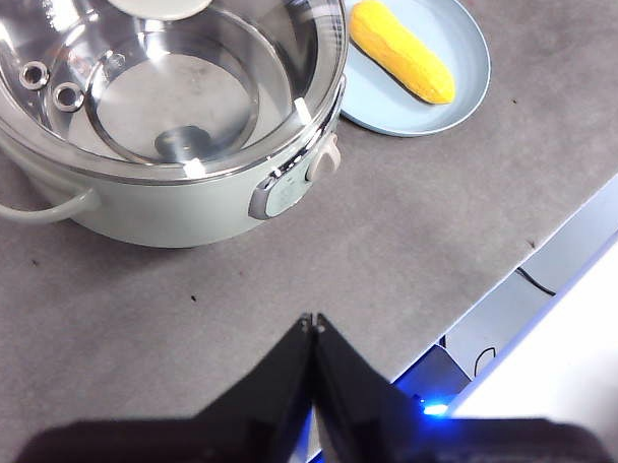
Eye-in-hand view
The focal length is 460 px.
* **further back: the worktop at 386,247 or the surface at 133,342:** the worktop at 386,247
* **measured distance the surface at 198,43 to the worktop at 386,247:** 24.0 cm
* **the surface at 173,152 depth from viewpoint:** 37.3 cm
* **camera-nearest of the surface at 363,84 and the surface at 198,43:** the surface at 198,43
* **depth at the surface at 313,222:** 41.1 cm
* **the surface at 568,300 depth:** 41.2 cm
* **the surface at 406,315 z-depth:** 39.7 cm
